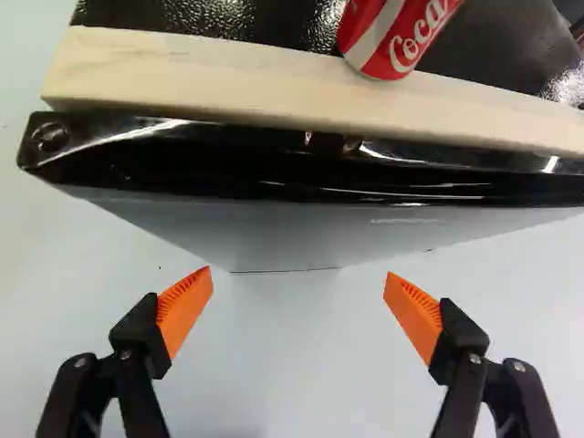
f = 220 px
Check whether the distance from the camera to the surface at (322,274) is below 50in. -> yes
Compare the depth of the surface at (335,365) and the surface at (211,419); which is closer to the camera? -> the surface at (211,419)
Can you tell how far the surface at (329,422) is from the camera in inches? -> approximately 32.2in
